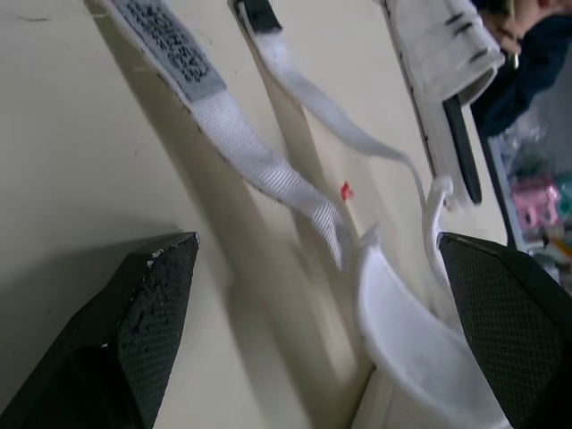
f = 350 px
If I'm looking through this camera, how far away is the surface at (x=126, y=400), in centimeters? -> Roughly 6.1 centimeters
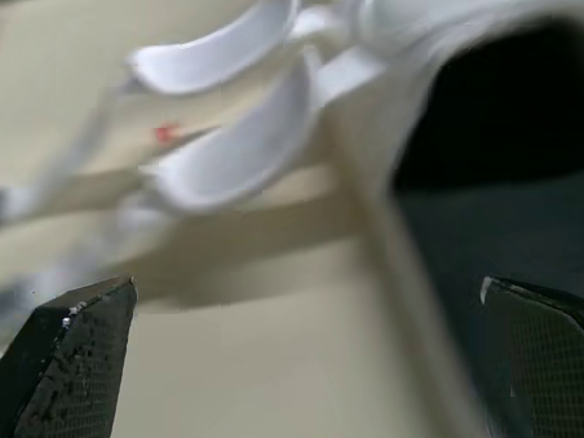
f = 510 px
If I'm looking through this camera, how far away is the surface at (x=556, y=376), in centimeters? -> Roughly 7.8 centimeters
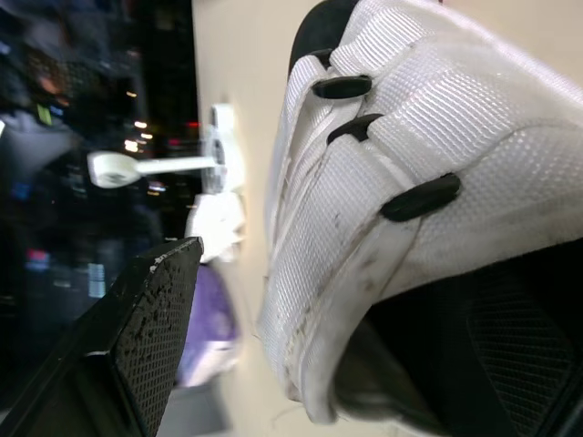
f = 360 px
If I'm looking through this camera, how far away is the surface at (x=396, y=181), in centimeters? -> Roughly 6.9 centimeters
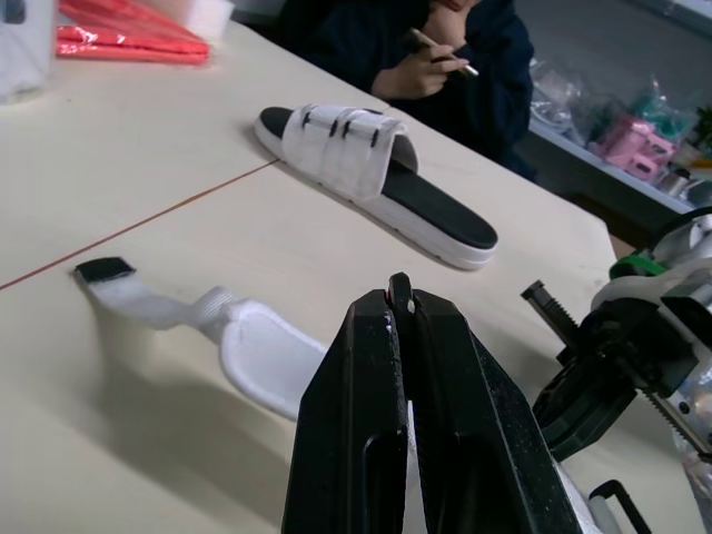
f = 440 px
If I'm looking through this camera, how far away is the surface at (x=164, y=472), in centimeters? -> Roughly 16.6 centimeters
